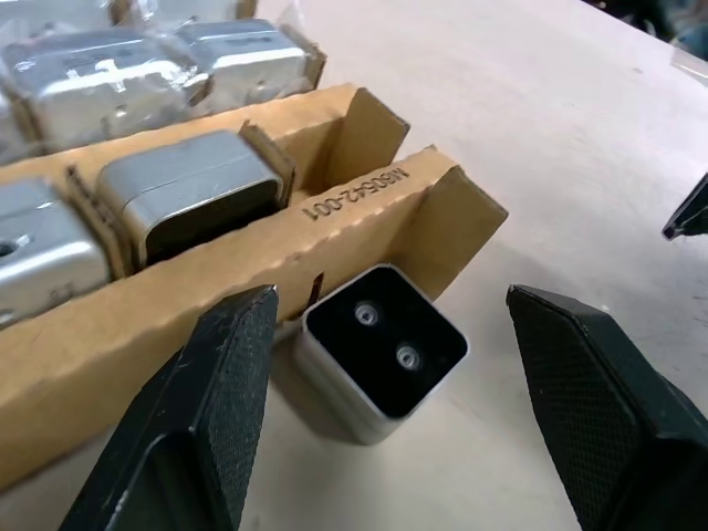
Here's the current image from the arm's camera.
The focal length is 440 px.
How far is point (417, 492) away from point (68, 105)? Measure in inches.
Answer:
Roughly 5.5 inches in a straight line.
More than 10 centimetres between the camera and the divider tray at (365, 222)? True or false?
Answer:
true
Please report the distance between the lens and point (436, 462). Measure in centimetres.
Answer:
The camera is 12.9 centimetres from point (436, 462).
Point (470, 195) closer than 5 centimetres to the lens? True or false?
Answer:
false
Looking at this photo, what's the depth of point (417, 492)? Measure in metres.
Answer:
I'd say 0.122 metres.
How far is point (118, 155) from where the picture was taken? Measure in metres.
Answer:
Point (118, 155) sits about 0.118 metres away.
